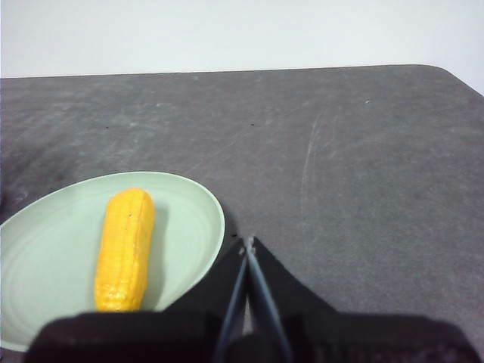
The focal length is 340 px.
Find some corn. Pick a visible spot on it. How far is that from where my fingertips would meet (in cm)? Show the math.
Where the fingertips would meet: at (247, 246), depth ≈ 13.4 cm
Corn: at (122, 274), depth ≈ 23.6 cm
Ahead = object depth - fingertip depth = 23.6 - 13.4 = 10.2 cm
Right of the fingertips ≈ -8.7 cm
Down from the fingertips ≈ 3.9 cm
Straight-line distance = sqrt(ahead^2 + right^2 + down^2) = sqrt(10.2^2 + (-8.7)^2 + 3.9^2) = 14.0 cm
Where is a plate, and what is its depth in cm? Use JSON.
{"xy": [51, 238], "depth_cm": 31.8}
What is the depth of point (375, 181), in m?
0.38
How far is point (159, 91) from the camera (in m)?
0.67
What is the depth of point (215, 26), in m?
0.72
